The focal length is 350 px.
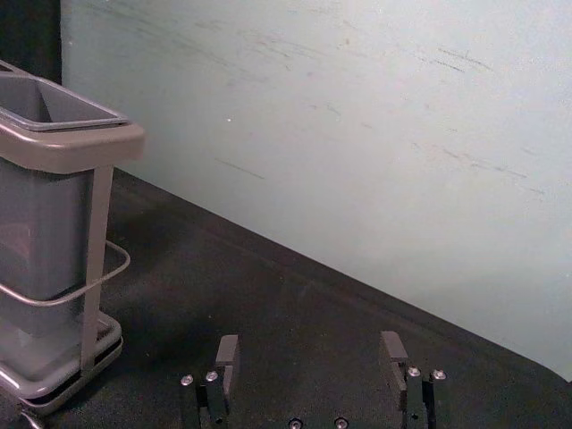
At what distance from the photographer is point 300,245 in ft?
2.524

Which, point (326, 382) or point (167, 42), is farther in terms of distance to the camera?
point (167, 42)

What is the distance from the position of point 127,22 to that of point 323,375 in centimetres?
75.6

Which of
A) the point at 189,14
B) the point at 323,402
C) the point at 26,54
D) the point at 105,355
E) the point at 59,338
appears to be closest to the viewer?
the point at 59,338

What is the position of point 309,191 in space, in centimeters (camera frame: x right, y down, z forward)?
(5.0, -4.8, 71.7)

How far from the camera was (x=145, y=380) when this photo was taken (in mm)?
242

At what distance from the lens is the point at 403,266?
712 millimetres

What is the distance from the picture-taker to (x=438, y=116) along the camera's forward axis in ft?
1.949

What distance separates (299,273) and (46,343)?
0.248 metres

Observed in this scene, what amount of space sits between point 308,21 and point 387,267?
19.25 inches

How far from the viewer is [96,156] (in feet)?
0.473

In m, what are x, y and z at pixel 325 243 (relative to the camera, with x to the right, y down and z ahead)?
(0.086, 0.060, 0.750)

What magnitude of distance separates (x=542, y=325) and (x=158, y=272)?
2.348ft

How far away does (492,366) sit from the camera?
0.358 m

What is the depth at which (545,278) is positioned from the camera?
0.634 m

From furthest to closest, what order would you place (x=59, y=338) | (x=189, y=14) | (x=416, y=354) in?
(x=189, y=14) → (x=416, y=354) → (x=59, y=338)

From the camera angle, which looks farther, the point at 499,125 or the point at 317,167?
the point at 317,167

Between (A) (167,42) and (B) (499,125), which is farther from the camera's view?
(A) (167,42)

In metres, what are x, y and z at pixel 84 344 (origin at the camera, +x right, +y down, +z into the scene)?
(-0.120, 0.077, 0.208)

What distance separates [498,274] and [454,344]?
36.8 cm

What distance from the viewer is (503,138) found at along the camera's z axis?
0.575 m

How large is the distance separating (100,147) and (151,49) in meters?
0.676

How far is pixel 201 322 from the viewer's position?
0.978ft
